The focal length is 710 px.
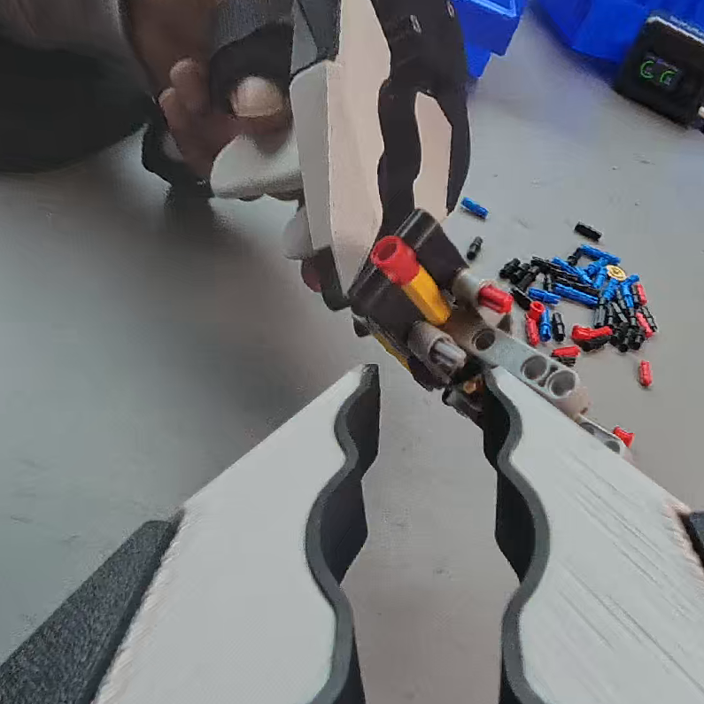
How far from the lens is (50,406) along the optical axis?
0.789ft

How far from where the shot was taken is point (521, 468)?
10.1 cm

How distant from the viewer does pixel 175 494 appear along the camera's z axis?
22.6 centimetres

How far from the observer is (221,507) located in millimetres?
97

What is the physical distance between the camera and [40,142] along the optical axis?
1.065 ft
